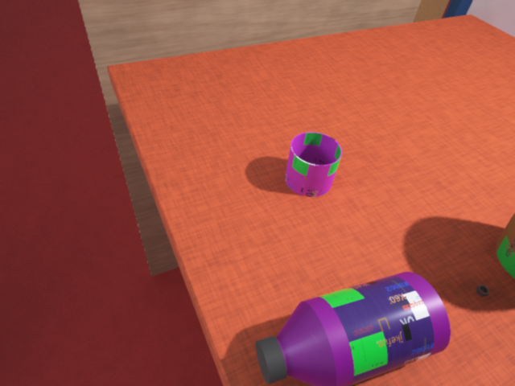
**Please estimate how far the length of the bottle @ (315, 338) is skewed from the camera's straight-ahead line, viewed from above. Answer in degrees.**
67 degrees

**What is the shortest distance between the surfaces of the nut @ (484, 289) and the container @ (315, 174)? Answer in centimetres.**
17.7 cm

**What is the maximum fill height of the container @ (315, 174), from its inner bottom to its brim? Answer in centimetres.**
4.4 cm

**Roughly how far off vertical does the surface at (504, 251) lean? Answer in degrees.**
10 degrees

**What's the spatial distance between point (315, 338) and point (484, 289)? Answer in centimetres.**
20.9 cm

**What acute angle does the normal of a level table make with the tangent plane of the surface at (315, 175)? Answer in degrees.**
0 degrees

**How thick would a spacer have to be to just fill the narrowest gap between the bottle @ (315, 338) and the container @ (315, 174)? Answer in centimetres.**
13.1 cm

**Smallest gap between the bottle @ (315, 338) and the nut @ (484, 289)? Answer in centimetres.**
8.9 cm

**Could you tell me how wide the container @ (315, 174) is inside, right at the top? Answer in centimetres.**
5.5 cm

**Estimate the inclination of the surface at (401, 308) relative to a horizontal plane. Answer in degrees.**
6 degrees

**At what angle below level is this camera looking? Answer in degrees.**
47 degrees

